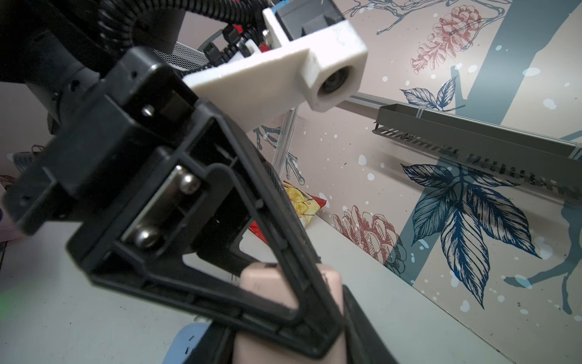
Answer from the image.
What depth does the camera see the spot at [244, 182] at? No need to be exact. Reply in plain English.
Answer:
72 mm or so.
what depth is the spot at [413, 296] at
No need to be exact. Reply in plain English.
Answer:
That's 524 mm.
i need the depth for the spot at [512, 201]
No need to be exact. Reply in plain English.
Answer:
The camera is 471 mm from the spot at [512, 201].
From where the camera is, is the spot at [441, 294] the more distant one compared to the spot at [418, 126]? Write 1 for yes and 0 for no.
Answer:
1
Can you tell if the spot at [232, 168] is more than 100 mm away from the camera? Write 1 for yes and 0 for no.
Answer:
0
Compute the depth of the spot at [477, 12] in camera coordinates. No need to be exact. Reply in plain English.
Answer:
Roughly 505 mm from the viewpoint.
